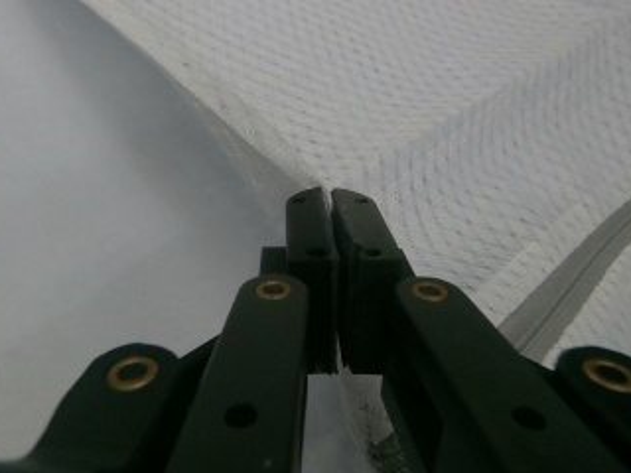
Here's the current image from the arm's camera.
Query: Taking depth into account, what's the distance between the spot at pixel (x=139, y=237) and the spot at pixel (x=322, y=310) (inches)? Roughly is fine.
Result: Around 3 in, point to point.
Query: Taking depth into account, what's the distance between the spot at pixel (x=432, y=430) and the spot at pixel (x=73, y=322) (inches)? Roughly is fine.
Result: Around 4 in, point to point.
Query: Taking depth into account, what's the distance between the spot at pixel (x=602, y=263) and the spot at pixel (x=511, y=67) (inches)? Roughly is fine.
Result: Around 4 in, point to point.
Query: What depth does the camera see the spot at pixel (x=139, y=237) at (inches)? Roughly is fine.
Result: I'd say 5 in.
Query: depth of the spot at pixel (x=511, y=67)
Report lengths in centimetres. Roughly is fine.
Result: Roughly 20 cm from the viewpoint.
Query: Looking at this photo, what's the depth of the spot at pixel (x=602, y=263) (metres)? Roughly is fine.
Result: Around 0.16 m.
